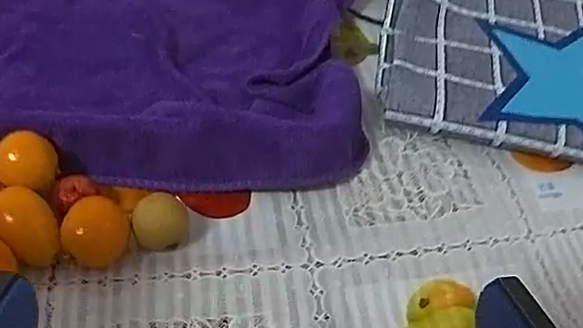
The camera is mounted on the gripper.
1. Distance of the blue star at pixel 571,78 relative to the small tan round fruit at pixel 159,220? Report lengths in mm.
287 mm
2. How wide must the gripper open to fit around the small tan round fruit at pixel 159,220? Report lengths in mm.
27 mm
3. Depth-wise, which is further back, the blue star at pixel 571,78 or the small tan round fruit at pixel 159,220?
the blue star
